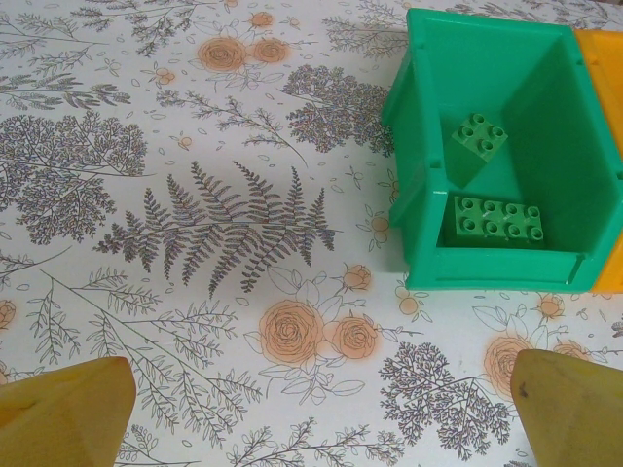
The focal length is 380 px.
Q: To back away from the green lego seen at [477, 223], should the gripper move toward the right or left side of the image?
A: Left
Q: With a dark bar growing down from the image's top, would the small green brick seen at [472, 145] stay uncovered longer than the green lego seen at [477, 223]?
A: No
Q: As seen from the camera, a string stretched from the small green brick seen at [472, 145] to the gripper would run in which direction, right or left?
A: Left
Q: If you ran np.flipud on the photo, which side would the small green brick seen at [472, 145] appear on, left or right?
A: Right
